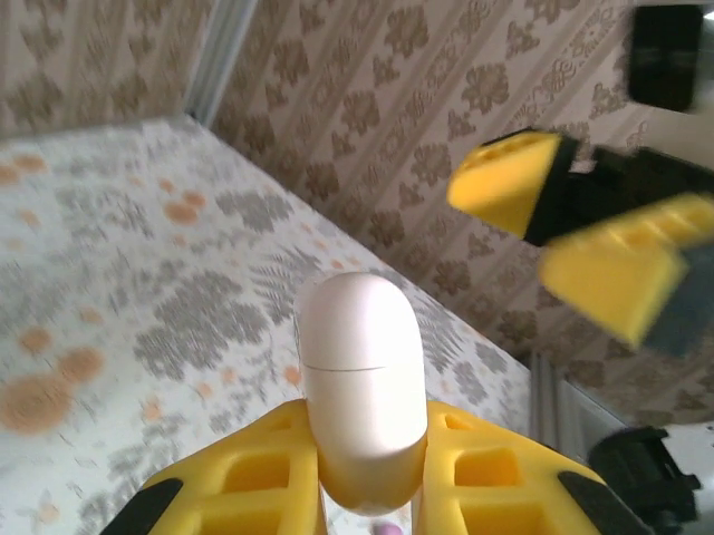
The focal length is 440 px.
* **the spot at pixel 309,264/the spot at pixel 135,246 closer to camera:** The spot at pixel 135,246
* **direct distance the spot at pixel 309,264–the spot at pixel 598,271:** 48 cm
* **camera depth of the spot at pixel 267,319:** 48 cm
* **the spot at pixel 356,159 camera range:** 73 cm
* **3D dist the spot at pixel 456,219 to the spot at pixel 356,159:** 19 cm
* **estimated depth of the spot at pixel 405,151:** 69 cm
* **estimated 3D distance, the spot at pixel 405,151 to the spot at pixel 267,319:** 36 cm
